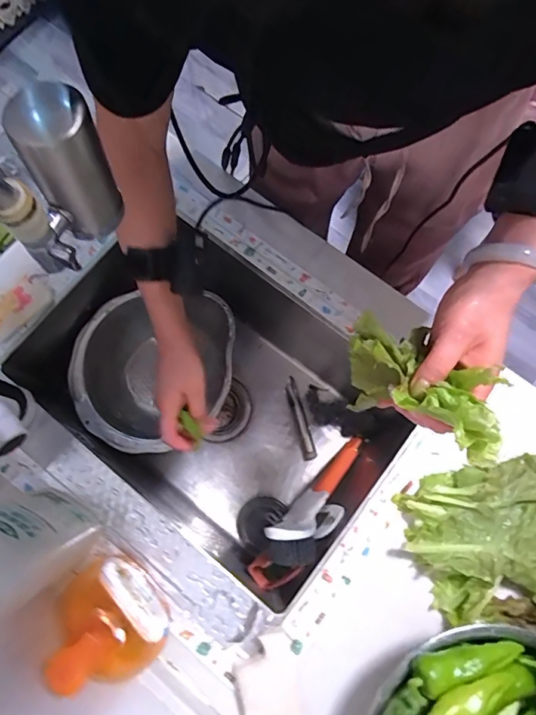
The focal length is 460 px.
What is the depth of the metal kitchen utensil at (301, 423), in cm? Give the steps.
Endpoints: (289, 377), (311, 460)
Real size ≈ 13.8 cm
Size in the image = sqrt((311 - 289)^2 + (460 - 377)^2) = 86 px
Distance from the camera = focal length * real size / size in the image = 460 * 13.8 / 86 = 73.8 cm
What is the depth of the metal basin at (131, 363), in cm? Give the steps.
Endpoints: (66, 375), (232, 374)
Real size ≈ 25.1 cm
Size in the image = sqrt((232 - 66)^2 + (375 - 374)^2) = 166 px
Distance from the camera = focal length * real size / size in the image = 460 * 25.1 / 166 = 69.6 cm
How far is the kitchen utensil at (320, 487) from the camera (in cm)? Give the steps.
Endpoints: (361, 440), (269, 538)
Real size ≈ 18.2 cm
Size in the image = sqrt((361 - 269)^2 + (538 - 440)^2) = 134 px
Distance from the camera = focal length * real size / size in the image = 460 * 18.2 / 134 = 62.5 cm
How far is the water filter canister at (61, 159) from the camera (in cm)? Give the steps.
Endpoints: (30, 83), (106, 235)
Real size ≈ 12.4 cm
Size in the image = sqrt((106 - 30)^2 + (235 - 83)^2) = 170 px
Distance from the camera = focal length * real size / size in the image = 460 * 12.4 / 170 = 33.6 cm
